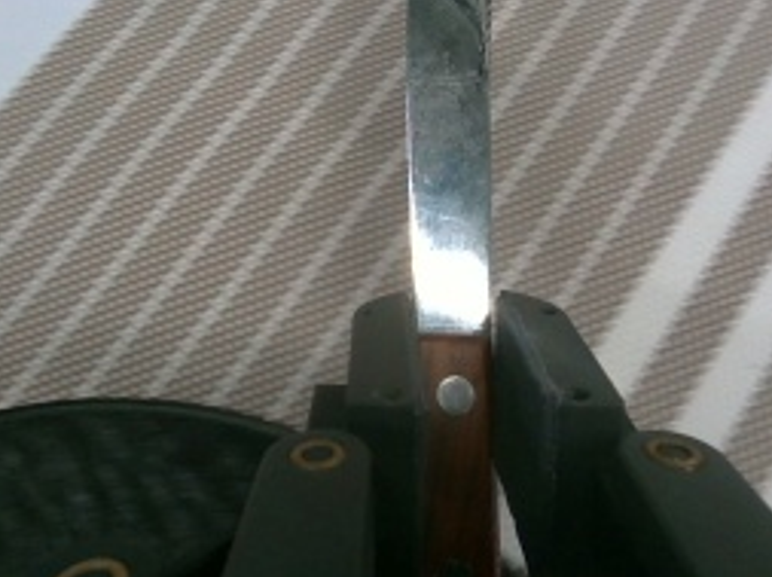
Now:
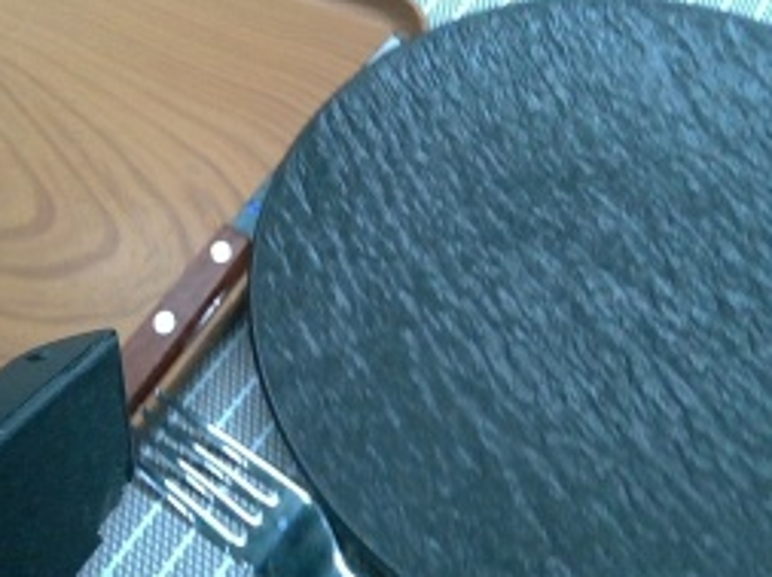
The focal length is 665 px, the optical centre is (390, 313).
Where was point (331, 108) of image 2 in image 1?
out of view
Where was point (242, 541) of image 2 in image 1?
out of view
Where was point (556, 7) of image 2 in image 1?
[100, 424]
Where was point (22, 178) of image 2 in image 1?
out of view
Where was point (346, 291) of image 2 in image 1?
out of view
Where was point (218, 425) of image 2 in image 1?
out of view
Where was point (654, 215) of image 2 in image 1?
out of view
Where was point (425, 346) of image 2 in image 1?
out of view
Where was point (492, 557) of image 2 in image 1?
out of view
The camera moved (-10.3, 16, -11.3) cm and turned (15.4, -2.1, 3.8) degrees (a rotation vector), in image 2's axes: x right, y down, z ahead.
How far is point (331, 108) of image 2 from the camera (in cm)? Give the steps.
Match in image 1: out of view, so can't triangulate
Depth ≈ 21.1 cm
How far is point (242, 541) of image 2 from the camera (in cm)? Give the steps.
Match in image 1: out of view, so can't triangulate
Depth ≈ 17.1 cm
